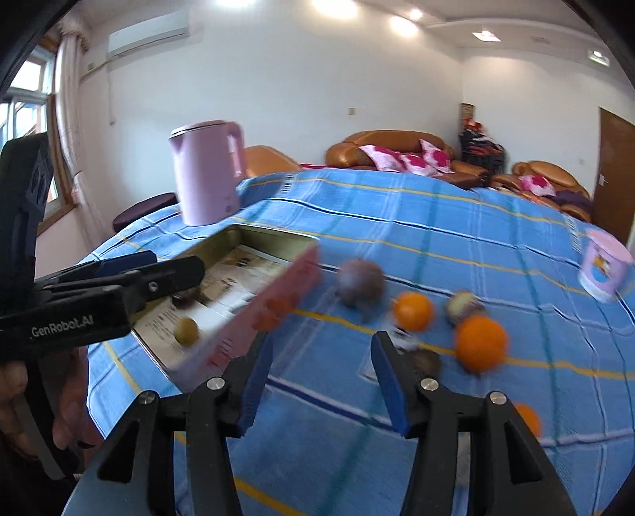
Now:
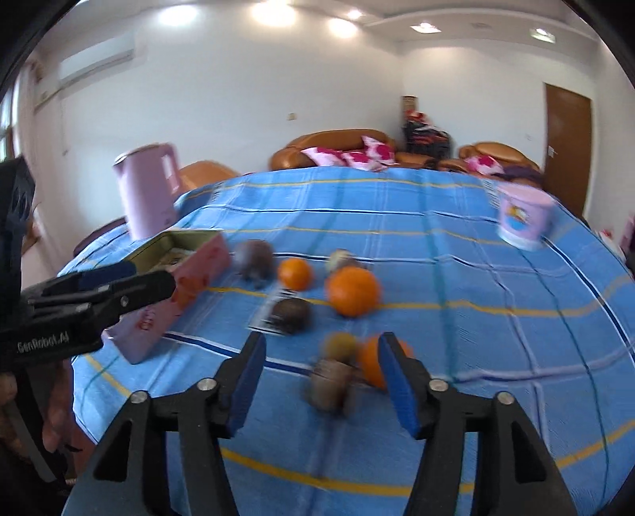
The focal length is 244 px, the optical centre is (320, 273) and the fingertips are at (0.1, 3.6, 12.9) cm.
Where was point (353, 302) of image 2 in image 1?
[483, 357]
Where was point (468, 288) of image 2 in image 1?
[569, 346]
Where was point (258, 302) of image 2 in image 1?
[367, 341]
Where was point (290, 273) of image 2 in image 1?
[411, 311]
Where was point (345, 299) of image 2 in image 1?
[479, 355]
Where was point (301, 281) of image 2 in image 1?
[421, 322]
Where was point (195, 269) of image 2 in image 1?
[286, 288]
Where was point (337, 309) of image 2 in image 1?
[460, 362]
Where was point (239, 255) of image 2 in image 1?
[344, 278]
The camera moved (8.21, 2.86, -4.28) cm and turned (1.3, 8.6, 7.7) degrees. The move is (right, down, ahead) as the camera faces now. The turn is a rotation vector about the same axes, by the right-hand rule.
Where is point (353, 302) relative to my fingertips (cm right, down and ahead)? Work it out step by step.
Match in image 1: (483, 357)
Lens distortion: too large to triangulate
Depth by eye ≈ 20.1 cm
Right of the camera = (x − centre x) × depth ÷ focal length = (353 − 320) × 20.1 ÷ 244 = 2.7 cm
Down from the camera = (y − centre y) × depth ÷ focal length = (302 − 273) × 20.1 ÷ 244 = 2.4 cm
Offset = (right, down, depth) − fingertips = (2.7, 2.4, 20.1) − (0.1, 3.6, 12.9) = (2.6, -1.2, 7.2) cm
Between the fingers? no
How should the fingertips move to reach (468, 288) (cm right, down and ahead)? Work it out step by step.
Match in image 1: (569, 346)
Lens distortion: too large to triangulate
Depth by eye ≈ 21.5 cm
Right of the camera ≈ 15.1 cm
Down from the camera ≈ 1.5 cm
Offset = (right, down, depth) − fingertips = (15.1, 1.5, 21.5) − (0.1, 3.6, 12.9) = (15.0, -2.1, 8.6) cm
Between the fingers? no
